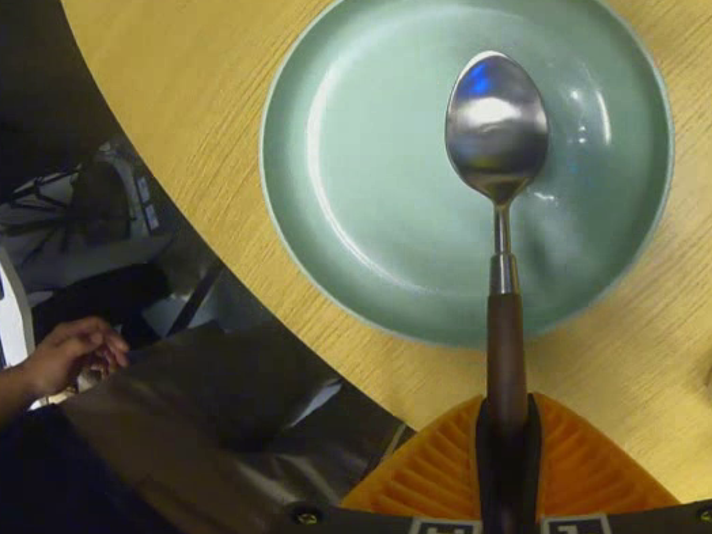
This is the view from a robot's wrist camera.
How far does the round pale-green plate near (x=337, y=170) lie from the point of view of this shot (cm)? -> I'd say 24 cm.
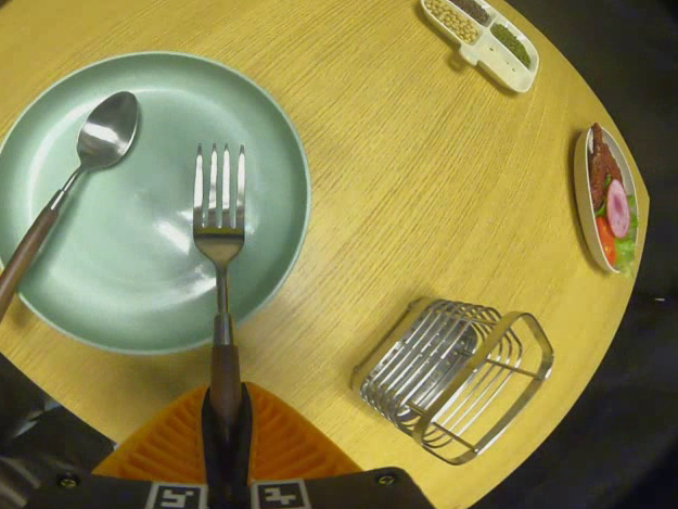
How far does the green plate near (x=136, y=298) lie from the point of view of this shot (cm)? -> I'd say 19 cm.
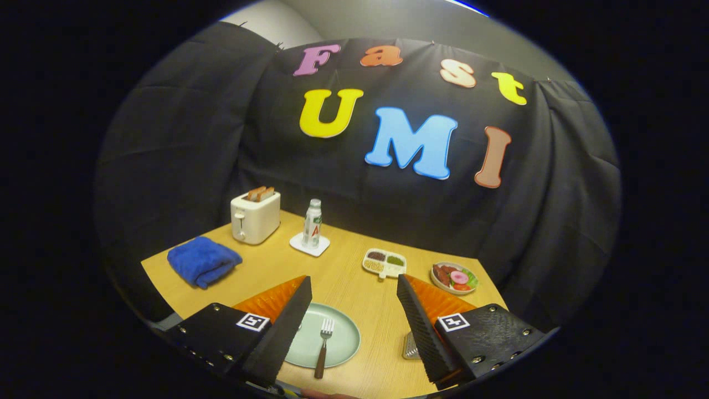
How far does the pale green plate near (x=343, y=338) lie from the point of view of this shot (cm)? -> I'd say 27 cm.
